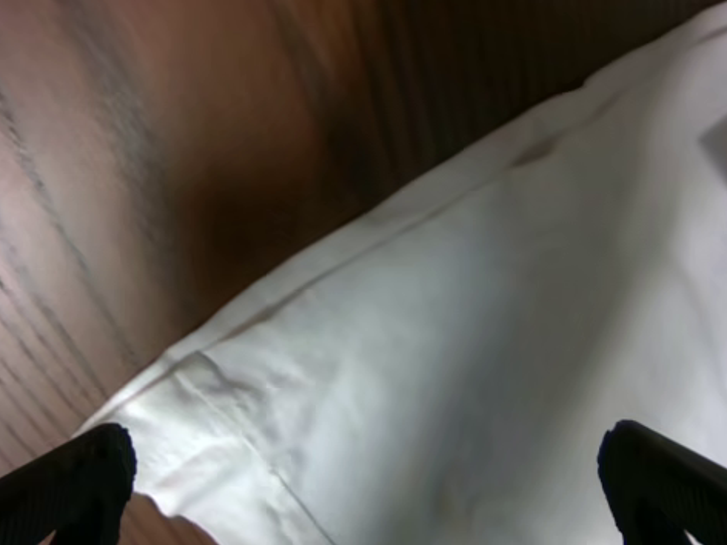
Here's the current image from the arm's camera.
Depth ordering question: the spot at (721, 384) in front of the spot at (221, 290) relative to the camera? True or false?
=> false
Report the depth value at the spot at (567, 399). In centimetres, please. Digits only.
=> 19.6
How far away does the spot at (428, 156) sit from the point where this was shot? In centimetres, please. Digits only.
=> 14.6
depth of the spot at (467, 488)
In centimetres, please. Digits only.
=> 19.6
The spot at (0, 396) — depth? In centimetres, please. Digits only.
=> 13.3
